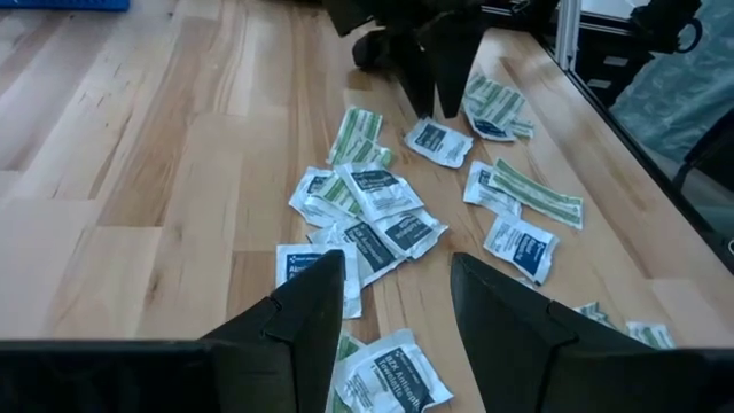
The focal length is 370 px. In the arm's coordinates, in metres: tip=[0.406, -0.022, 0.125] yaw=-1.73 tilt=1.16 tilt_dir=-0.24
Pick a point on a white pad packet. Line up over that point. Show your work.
White pad packet: pixel (385, 378)
Spot straight below the gripper: (351, 404)
Gap right in the picture ≈ 0.018 m
Gap up in the picture ≈ 0.014 m
Picture right, in the arm's axes = (cos(yaw), sin(yaw)) = (cos(-1.73), sin(-1.73)) = (-0.159, -0.987)
Picture up, in the arm's axes = (-sin(yaw), cos(yaw)) = (0.987, -0.159)
Move = gap right × picture right + gap up × picture up = 0.018 × (-0.159, -0.987) + 0.014 × (0.987, -0.159) = (0.011, -0.020) m
New position = tip + move = (0.406, -0.022) + (0.011, -0.020) = (0.417, -0.042) m
Distance to move = √(0.011² + (-0.020)²) = 0.023 m
Lined up to begin with (within 0.02 m)? 0.023 ≥ 0.02, so no
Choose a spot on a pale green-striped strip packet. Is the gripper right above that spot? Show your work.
Pale green-striped strip packet: pixel (554, 204)
Spot straight below the gripper: (351, 404)
Gap right in the picture ≈ 0.170 m
Gap up in the picture ≈ 0.169 m
Picture right, in the arm's axes = (cos(yaw), sin(yaw)) = (cos(-1.73), sin(-1.73)) = (-0.159, -0.987)
Picture up, in the arm's axes = (-sin(yaw), cos(yaw)) = (0.987, -0.159)
Move = gap right × picture right + gap up × picture up = 0.170 × (-0.159, -0.987) + 0.169 × (0.987, -0.159) = (0.140, -0.195) m
New position = tip + move = (0.406, -0.022) + (0.140, -0.195) = (0.546, -0.217) m
Distance to move = √(0.140² + (-0.195)²) = 0.240 m
Lined up (within 0.02 m)? 0.240 ≥ 0.02, so no
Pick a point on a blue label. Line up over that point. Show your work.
Blue label: pixel (531, 248)
Spot straight below the gripper: (351, 404)
Gap right in the picture ≈ 0.134 m
Gap up in the picture ≈ 0.118 m
Picture right, in the arm's axes = (cos(yaw), sin(yaw)) = (cos(-1.73), sin(-1.73)) = (-0.159, -0.987)
Picture up, in the arm's axes = (-sin(yaw), cos(yaw)) = (0.987, -0.159)
Move = gap right × picture right + gap up × picture up = 0.134 × (-0.159, -0.987) + 0.118 × (0.987, -0.159) = (0.095, -0.151) m
New position = tip + move = (0.406, -0.022) + (0.095, -0.151) = (0.501, -0.173) m
Distance to move = √(0.095² + (-0.151)²) = 0.178 m
Lined up to begin with (within 0.02 m)? 0.178 ≥ 0.02, so no
